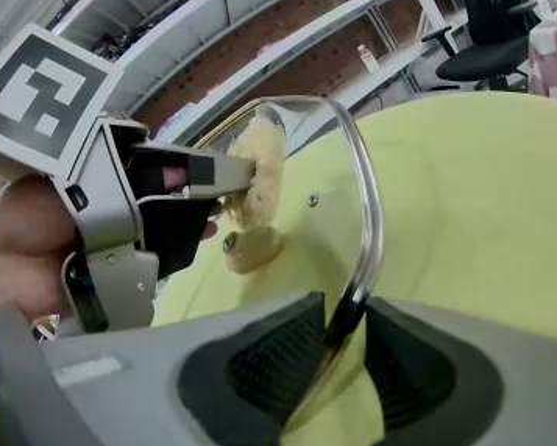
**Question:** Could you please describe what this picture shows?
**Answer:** A gripper with black ribbed fingers holds the shiny rim of a clear, lid-like object with a tan knob, while a second hand-held gripper holds a pale, fluffy scrubber against it above a yellow-green table.

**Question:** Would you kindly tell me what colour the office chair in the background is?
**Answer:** The office chair is black.

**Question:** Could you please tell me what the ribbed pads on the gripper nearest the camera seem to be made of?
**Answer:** Rubber or soft plastic

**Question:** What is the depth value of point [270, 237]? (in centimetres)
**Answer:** That's 23.2 centimeters.

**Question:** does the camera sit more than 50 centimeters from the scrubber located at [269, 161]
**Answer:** no

